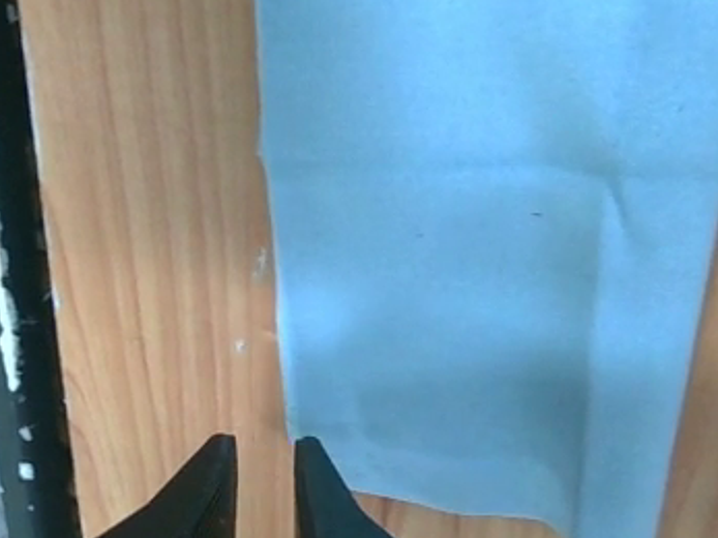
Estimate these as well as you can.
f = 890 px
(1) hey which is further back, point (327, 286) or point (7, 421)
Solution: point (7, 421)
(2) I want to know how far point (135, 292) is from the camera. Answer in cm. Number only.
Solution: 16.0
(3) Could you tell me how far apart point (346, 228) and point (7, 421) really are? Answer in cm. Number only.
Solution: 9.3
